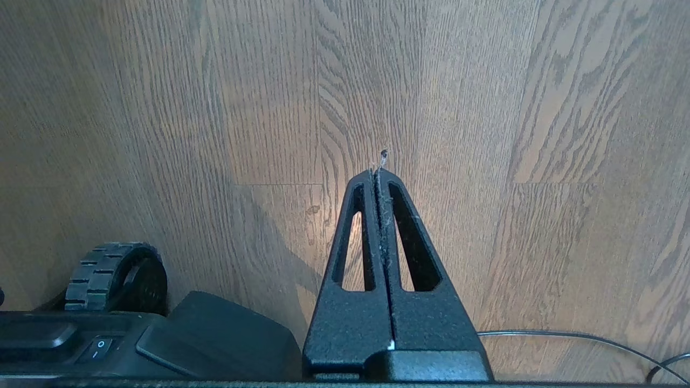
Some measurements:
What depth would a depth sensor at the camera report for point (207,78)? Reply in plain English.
Point (207,78) is at a depth of 428mm.

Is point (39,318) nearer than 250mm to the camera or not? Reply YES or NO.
NO

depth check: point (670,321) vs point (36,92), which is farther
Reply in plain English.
Measured from the camera, the farther of point (670,321) and point (36,92) is point (670,321).

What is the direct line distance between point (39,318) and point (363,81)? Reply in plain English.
Point (363,81) lies at a distance from point (39,318) of about 434mm.

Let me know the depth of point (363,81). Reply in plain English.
Point (363,81) sits 423mm from the camera.

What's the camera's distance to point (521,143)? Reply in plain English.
Relative to the camera, point (521,143) sits at a depth of 445mm.

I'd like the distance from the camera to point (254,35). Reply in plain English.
From the viewpoint of this photo, point (254,35) is 406mm away.

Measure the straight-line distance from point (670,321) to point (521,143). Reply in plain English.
The vector from point (670,321) to point (521,143) has a length of 420mm.

